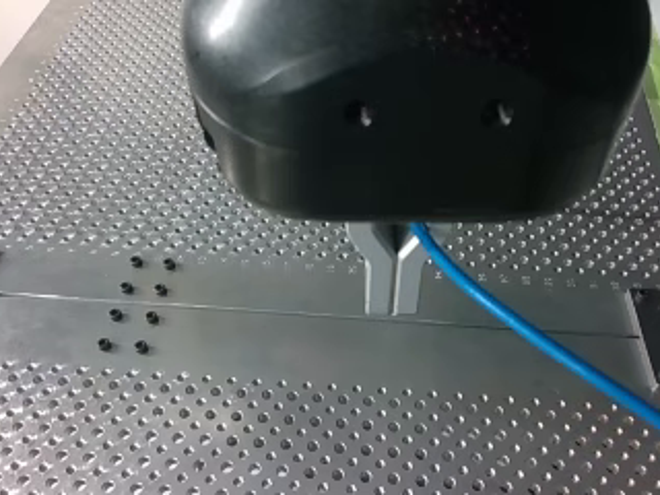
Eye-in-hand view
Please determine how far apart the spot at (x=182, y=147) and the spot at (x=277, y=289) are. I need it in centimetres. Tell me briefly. Roughly 22.9 centimeters.
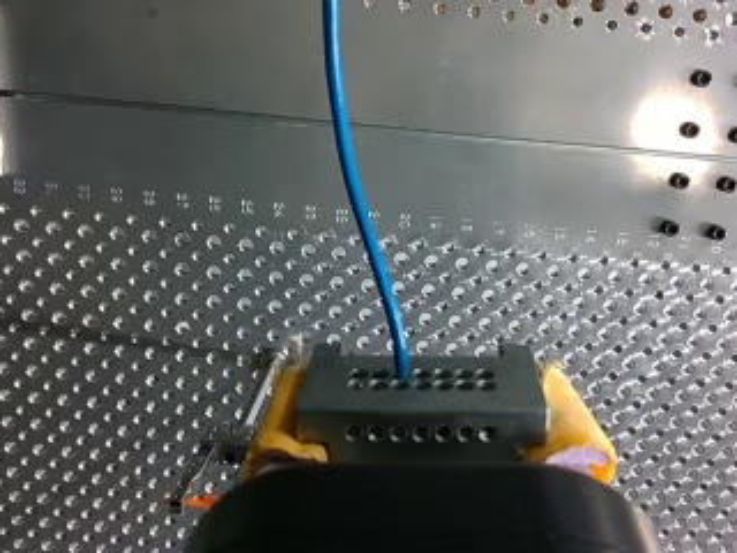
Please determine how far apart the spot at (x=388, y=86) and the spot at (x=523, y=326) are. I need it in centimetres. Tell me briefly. Roughly 17.7 centimeters.
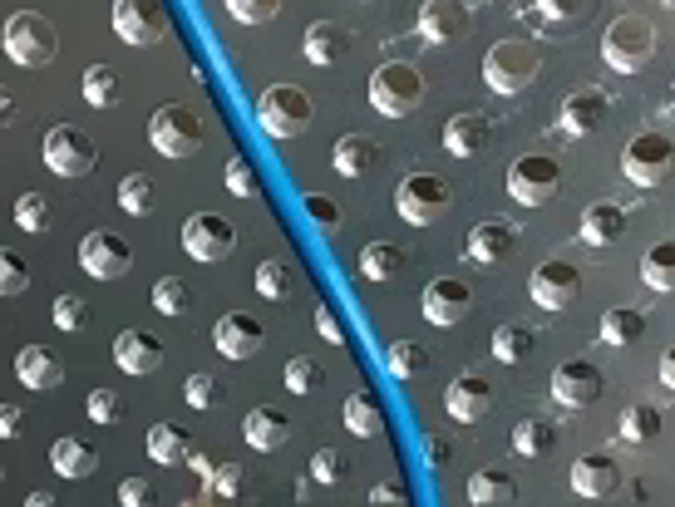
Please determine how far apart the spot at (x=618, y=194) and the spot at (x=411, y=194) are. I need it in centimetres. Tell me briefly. Roughly 3.7 centimeters.
